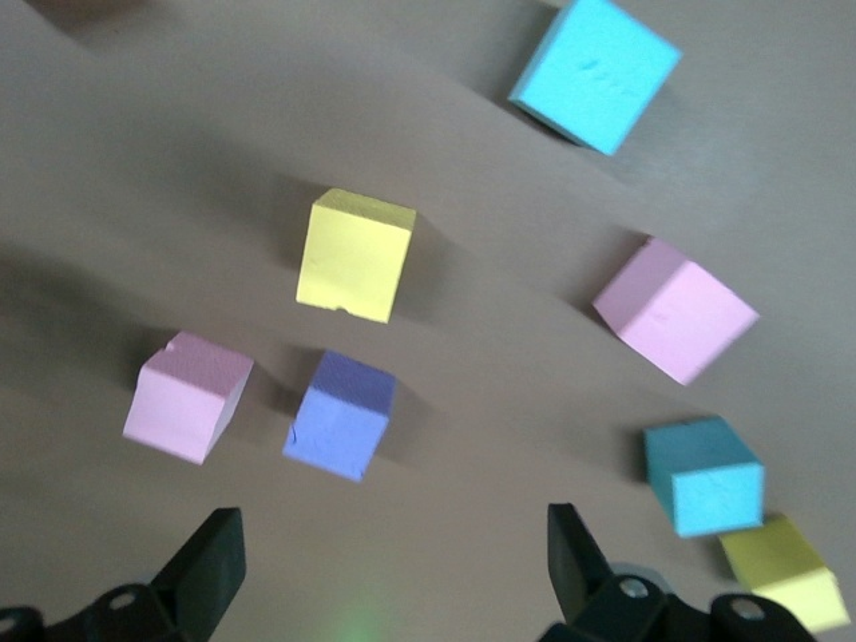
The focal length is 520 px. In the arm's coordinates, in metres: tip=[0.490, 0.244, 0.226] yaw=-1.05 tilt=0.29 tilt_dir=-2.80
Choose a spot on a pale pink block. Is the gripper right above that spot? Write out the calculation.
Pale pink block: pixel (191, 384)
Spot straight below the gripper: (429, 281)
Gap right in the picture ≈ -0.159 m
Gap up in the picture ≈ -0.055 m
Picture right, in the arm's axes = (cos(yaw), sin(yaw)) = (cos(-1.05), sin(-1.05)) = (0.498, -0.867)
Picture up, in the arm's axes = (-sin(yaw), cos(yaw)) = (0.867, 0.498)
Move = gap right × picture right + gap up × picture up = -0.159 × (0.498, -0.867) + (-0.055) × (0.867, 0.498) = (-0.127, 0.110) m
Goal = tip + move = (0.490, 0.244) + (-0.127, 0.110) = (0.363, 0.354) m
Length of the move = √((-0.127)² + 0.110²) = 0.168 m
Lined up (within 0.02 m)? 0.168 ≥ 0.02, so no
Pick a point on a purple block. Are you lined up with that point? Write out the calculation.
Purple block: pixel (343, 415)
Spot straight below the gripper: (429, 281)
Gap right in the picture ≈ -0.057 m
Gap up in the picture ≈ -0.078 m
Picture right, in the arm's axes = (cos(yaw), sin(yaw)) = (cos(-1.05), sin(-1.05)) = (0.498, -0.867)
Picture up, in the arm's axes = (-sin(yaw), cos(yaw)) = (0.867, 0.498)
Move = gap right × picture right + gap up × picture up = -0.057 × (0.498, -0.867) + (-0.078) × (0.867, 0.498) = (-0.096, 0.011) m
Goal = tip + move = (0.490, 0.244) + (-0.096, 0.011) = (0.394, 0.255) m
Length of the move = √((-0.096)² + 0.011²) = 0.097 m
Lined up (within 0.02 m)? 0.097 ≥ 0.02, so no
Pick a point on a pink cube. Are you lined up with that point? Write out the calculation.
Pink cube: pixel (666, 308)
Spot straight below the gripper: (429, 281)
Gap right in the picture ≈ 0.148 m
Gap up in the picture ≈ 0.003 m
Picture right, in the arm's axes = (cos(yaw), sin(yaw)) = (cos(-1.05), sin(-1.05)) = (0.498, -0.867)
Picture up, in the arm's axes = (-sin(yaw), cos(yaw)) = (0.867, 0.498)
Move = gap right × picture right + gap up × picture up = 0.148 × (0.498, -0.867) + 0.003 × (0.867, 0.498) = (0.076, -0.127) m
Goal = tip + move = (0.490, 0.244) + (0.076, -0.127) = (0.566, 0.117) m
Length of the move = √(0.076² + (-0.127)²) = 0.148 m
Lined up (within 0.02 m)? 0.148 ≥ 0.02, so no
